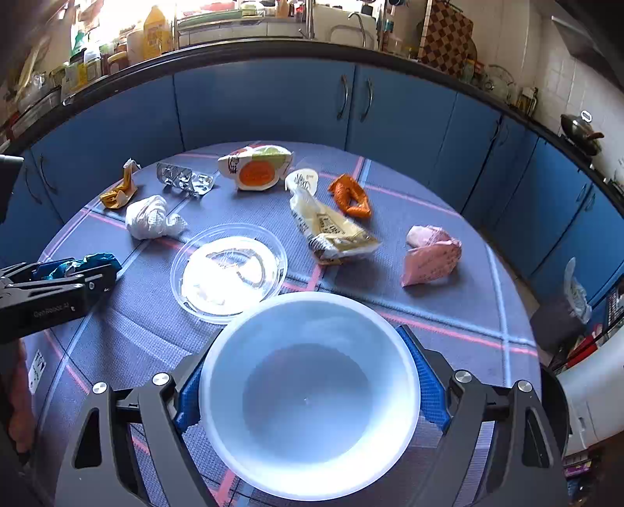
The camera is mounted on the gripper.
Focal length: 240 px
Input: Which is the more distant of the point at (343, 67) and the point at (482, 204)?
A) the point at (343, 67) B) the point at (482, 204)
Output: B
Input: What is the distance between the camera and the point at (373, 94)?
A) 75cm B) 43cm C) 132cm
Output: B
Input: Give me the range from the camera to the point at (393, 261).
A) 13cm B) 19cm
Output: B
Input: Need the closer of the point at (494, 189) and the point at (433, 160) to the camera.
A) the point at (494, 189) B) the point at (433, 160)
Output: B
